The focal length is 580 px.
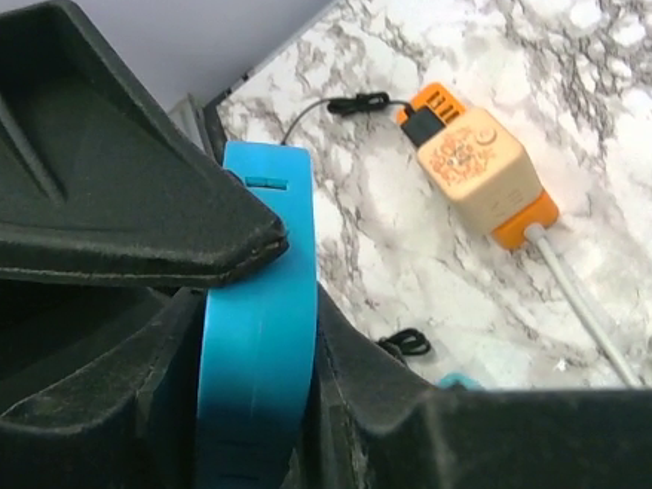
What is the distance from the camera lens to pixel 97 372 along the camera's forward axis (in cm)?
8.6

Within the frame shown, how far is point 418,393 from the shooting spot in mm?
79

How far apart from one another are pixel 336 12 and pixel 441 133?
0.342 meters

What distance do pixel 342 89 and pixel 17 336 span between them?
509mm

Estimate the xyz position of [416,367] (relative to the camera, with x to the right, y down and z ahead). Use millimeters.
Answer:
(67, 92, 446)

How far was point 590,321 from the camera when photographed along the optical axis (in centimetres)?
37.4

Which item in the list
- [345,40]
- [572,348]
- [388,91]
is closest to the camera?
[572,348]

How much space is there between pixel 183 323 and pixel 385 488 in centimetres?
6.8

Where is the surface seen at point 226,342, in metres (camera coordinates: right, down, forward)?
(-0.015, 0.015, 0.089)

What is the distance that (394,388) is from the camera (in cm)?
8.0

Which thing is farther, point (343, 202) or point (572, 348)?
point (343, 202)

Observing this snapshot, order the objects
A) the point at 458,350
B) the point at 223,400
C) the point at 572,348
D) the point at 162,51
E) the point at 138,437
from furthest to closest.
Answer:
1. the point at 162,51
2. the point at 458,350
3. the point at 572,348
4. the point at 223,400
5. the point at 138,437

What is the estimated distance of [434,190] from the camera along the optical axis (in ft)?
1.643

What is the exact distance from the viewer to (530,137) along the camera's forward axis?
471 mm

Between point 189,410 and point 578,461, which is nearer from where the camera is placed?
point 578,461

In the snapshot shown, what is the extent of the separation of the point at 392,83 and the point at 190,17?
28.4 cm

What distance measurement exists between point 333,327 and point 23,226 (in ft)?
0.182

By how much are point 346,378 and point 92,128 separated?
0.062m

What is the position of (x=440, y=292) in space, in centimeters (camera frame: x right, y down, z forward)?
(8.8, 3.6, 46.1)

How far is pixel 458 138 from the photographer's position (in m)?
0.393

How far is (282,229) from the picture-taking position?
86 millimetres

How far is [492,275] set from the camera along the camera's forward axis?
444 mm

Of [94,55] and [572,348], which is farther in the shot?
[572,348]
